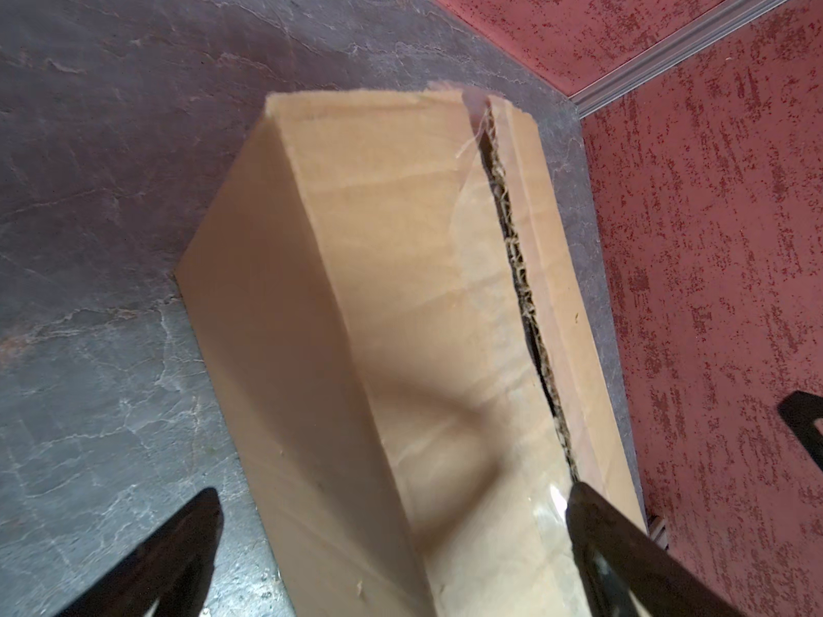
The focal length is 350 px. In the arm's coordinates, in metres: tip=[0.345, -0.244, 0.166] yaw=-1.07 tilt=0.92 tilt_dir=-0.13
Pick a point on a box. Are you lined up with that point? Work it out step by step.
Box: at (375, 275)
Where the gripper would land if lowered vertically: (391, 507)
Offset right in the image ≈ -0.013 m
Offset up in the image ≈ 0.056 m
Image right, in the arm's axes = (cos(yaw), sin(yaw)) = (cos(-1.07), sin(-1.07)) = (0.480, -0.877)
Image up, in the arm's axes = (-sin(yaw), cos(yaw)) = (0.877, 0.480)
Move = offset right × image right + offset up × image up = -0.013 × (0.480, -0.877) + 0.056 × (0.877, 0.480) = (0.043, 0.038) m
Goal = tip + move = (0.345, -0.244) + (0.043, 0.038) = (0.388, -0.206) m
Length of the move = √(0.043² + 0.038²) = 0.057 m
Lined up (within 0.02 m)? 0.057 ≥ 0.02, so no
